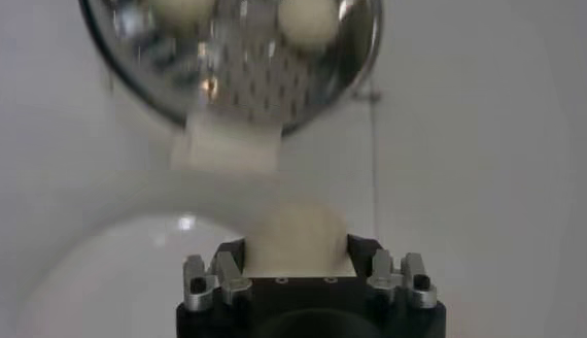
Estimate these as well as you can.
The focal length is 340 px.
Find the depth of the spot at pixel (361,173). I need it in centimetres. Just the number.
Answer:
60.4
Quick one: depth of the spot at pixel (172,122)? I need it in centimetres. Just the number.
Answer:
31.0
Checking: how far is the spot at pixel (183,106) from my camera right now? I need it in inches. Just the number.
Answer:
12.8
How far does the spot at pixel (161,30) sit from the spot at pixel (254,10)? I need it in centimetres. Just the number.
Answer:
10.8
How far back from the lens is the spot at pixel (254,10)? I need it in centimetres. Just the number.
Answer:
37.6
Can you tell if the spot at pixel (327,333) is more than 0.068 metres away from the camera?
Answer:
Yep.
